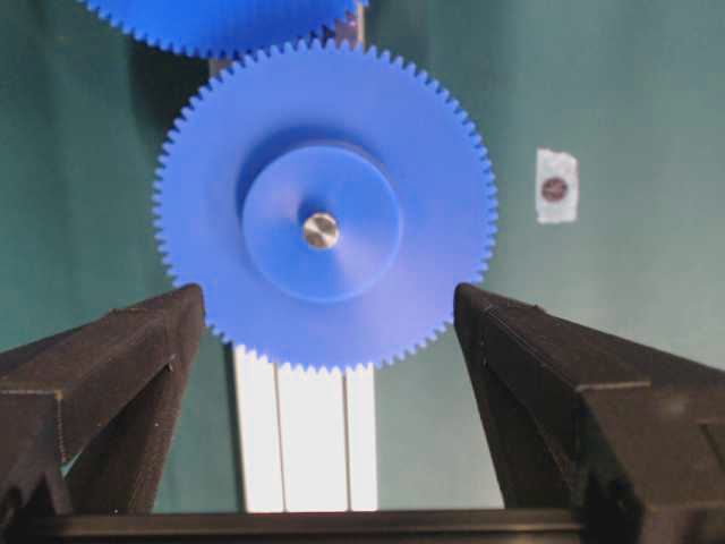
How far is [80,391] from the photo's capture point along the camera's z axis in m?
0.10

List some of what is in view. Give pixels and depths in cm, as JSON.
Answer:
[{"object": "grey metal shaft", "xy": [320, 230], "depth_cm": 25.0}, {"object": "small gear", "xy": [431, 228], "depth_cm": 26.3}]

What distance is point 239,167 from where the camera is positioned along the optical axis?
258mm

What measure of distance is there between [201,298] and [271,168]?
96 millimetres

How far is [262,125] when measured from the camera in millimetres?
253

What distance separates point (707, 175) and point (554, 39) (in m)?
0.09

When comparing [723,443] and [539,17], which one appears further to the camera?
[539,17]

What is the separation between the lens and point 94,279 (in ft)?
1.13

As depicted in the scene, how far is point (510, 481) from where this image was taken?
130 mm

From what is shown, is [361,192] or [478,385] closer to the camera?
[478,385]

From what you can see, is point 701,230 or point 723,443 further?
point 701,230

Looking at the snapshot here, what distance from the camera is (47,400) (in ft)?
0.31

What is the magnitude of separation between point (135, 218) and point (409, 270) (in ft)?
0.47

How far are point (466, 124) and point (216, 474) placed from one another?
22.6 cm

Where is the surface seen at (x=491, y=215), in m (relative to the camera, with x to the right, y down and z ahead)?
(0.052, -0.019, 0.262)

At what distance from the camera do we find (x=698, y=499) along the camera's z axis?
7.8cm

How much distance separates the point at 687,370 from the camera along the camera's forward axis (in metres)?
0.10

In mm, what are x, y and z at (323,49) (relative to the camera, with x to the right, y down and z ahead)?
(-9, -75, 248)
